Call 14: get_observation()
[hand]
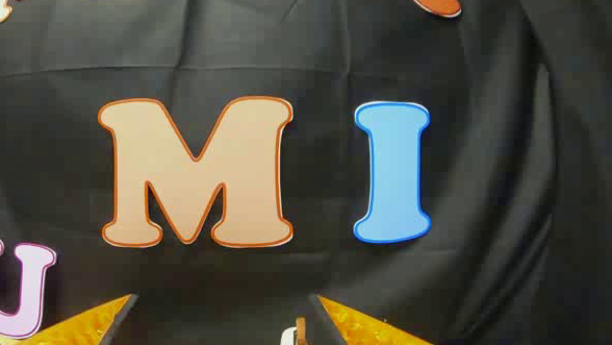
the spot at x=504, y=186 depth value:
65.5 cm.
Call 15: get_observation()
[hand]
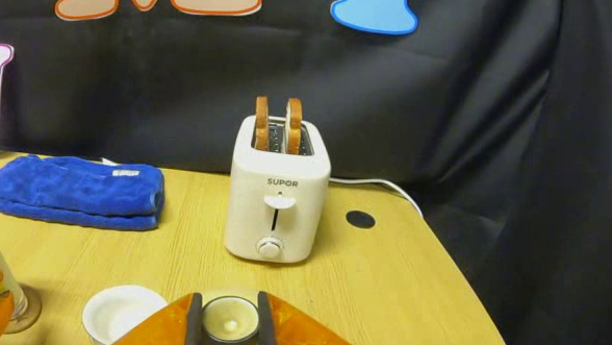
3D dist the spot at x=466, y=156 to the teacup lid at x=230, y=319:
64.0 cm.
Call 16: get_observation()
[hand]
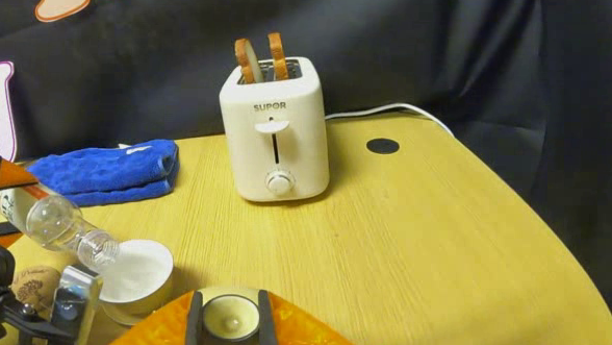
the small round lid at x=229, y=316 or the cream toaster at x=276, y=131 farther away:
The cream toaster.
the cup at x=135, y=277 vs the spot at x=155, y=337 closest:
The spot at x=155, y=337.
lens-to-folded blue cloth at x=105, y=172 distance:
49.0 cm.
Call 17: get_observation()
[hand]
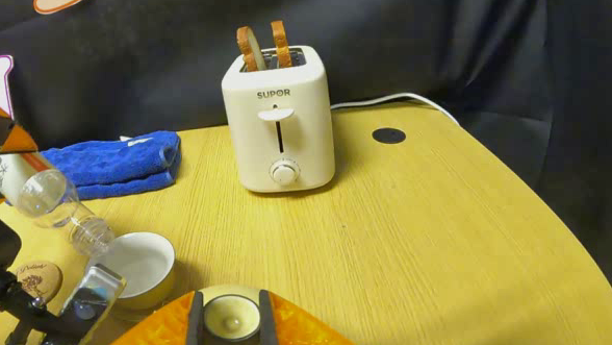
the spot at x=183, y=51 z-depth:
55.7 cm.
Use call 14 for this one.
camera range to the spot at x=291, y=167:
63.9 cm.
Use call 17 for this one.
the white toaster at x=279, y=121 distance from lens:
36.2 cm.
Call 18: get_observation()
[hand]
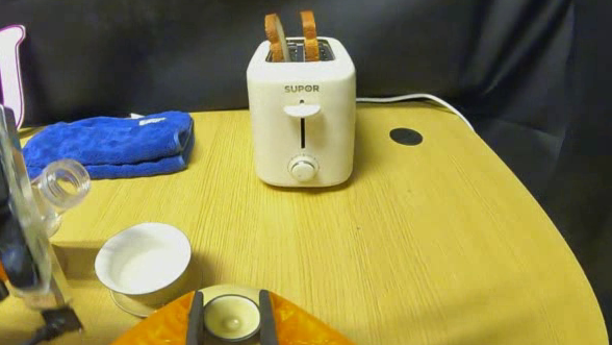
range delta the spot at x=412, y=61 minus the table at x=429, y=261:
23.8 cm.
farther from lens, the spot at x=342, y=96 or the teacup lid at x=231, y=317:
The spot at x=342, y=96.
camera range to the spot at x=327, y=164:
39.4 cm.
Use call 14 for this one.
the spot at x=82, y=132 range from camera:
56.8 cm.
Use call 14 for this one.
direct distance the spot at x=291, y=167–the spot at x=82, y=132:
43.6 cm.
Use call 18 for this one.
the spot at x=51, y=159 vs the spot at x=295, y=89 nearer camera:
The spot at x=295, y=89.
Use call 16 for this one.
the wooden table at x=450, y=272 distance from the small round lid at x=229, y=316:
24.8 cm.
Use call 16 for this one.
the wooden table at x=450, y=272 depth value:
29.9 cm.
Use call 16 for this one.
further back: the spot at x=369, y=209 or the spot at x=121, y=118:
The spot at x=121, y=118.
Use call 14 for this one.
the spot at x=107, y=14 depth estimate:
58.9 cm.
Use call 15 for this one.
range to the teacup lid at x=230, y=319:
13.0 cm.
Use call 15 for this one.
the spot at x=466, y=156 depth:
64.4 cm.
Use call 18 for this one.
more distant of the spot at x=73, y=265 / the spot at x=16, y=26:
The spot at x=16, y=26.
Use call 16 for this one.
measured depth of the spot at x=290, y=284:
31.0 cm.
